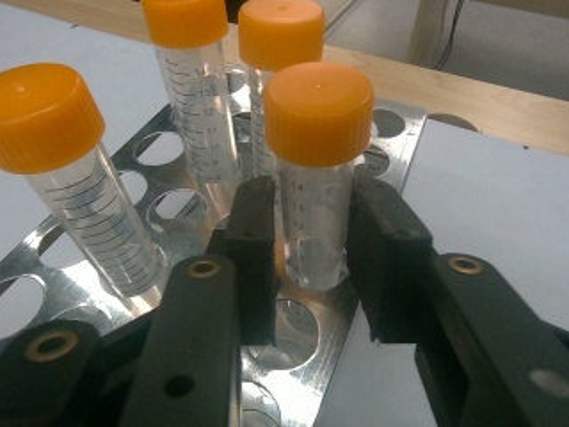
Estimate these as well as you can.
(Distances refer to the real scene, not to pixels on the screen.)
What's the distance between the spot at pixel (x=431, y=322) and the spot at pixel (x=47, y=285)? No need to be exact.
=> That's roughly 10 cm.
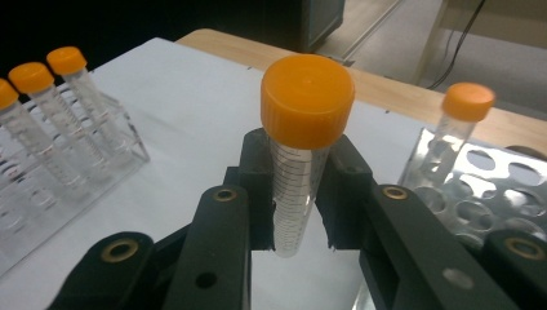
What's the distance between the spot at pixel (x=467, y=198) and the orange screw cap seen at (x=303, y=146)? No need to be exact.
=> That's roughly 15 cm.
